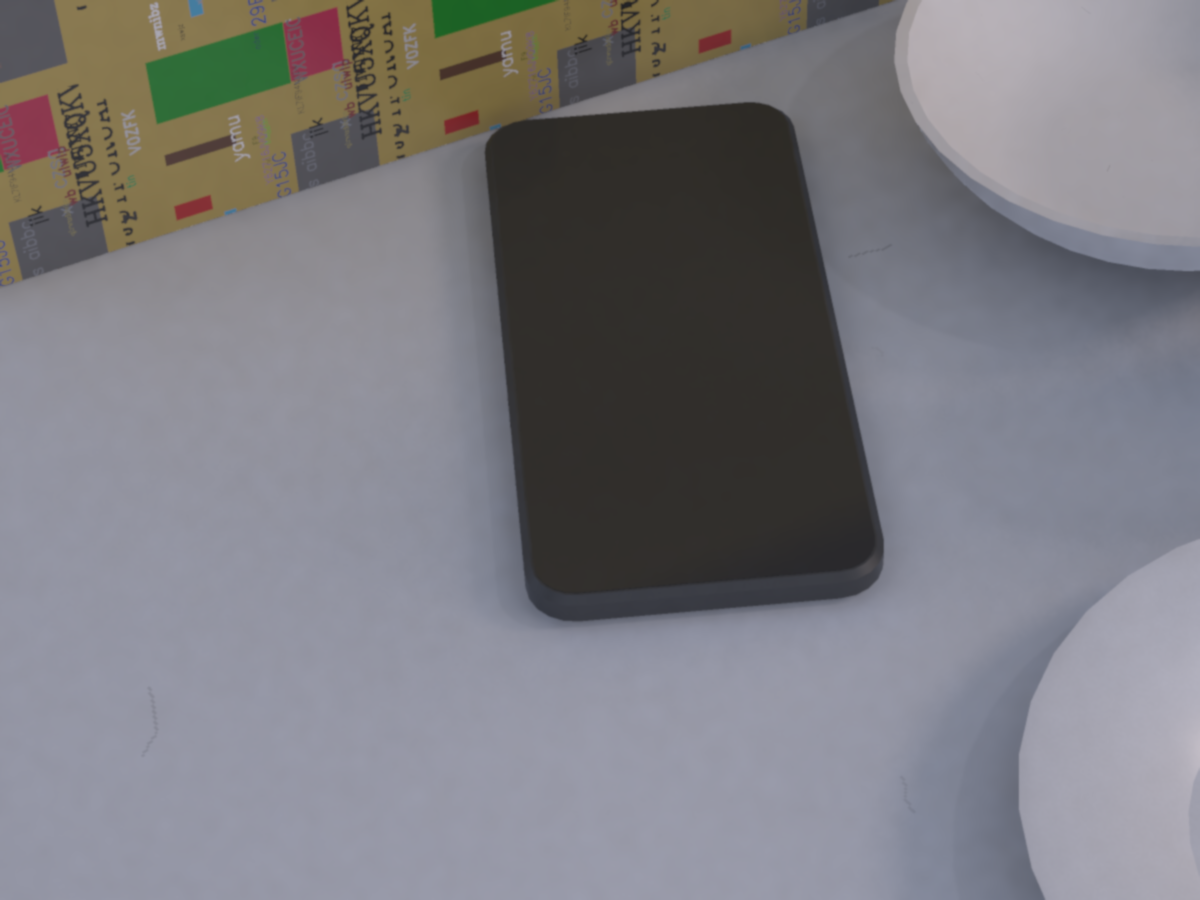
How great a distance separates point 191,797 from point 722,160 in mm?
208

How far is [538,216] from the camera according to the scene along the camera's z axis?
24.96 inches

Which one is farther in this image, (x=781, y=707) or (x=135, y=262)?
(x=135, y=262)

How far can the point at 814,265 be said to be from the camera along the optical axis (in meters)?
0.620

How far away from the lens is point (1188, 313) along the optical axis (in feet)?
2.025

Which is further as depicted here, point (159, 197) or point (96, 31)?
point (159, 197)

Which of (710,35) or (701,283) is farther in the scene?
(710,35)

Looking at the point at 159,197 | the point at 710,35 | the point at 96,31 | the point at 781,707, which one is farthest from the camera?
the point at 710,35

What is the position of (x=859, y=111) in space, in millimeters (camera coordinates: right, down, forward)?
(64, -83, 670)

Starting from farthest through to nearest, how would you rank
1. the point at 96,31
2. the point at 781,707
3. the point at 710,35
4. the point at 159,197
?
the point at 710,35 → the point at 159,197 → the point at 96,31 → the point at 781,707

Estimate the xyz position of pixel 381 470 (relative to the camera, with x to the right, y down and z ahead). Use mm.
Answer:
(-47, 4, 591)

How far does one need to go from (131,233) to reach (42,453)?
0.223 ft

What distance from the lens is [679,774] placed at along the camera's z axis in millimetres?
533

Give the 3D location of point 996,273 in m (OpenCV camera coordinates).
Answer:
(0.091, -0.041, 0.628)

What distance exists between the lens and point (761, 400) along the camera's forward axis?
591mm

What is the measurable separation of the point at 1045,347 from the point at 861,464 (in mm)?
62

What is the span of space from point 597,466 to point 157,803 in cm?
11.7

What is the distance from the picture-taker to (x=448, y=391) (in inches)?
23.90

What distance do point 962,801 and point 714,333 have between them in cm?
13.0

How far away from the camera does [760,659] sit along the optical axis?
55.2cm

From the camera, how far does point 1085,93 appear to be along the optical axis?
2.183 feet

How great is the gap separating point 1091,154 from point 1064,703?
0.175 metres

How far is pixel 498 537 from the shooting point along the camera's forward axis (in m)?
0.577
